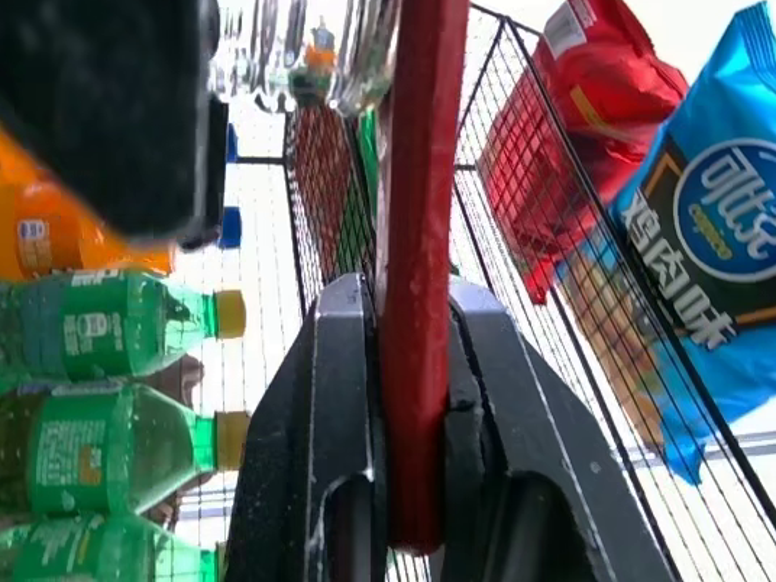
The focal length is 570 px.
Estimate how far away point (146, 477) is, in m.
0.271
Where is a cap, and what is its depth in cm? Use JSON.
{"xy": [230, 304], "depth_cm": 34.0}
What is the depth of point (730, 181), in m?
0.241
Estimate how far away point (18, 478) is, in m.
0.260
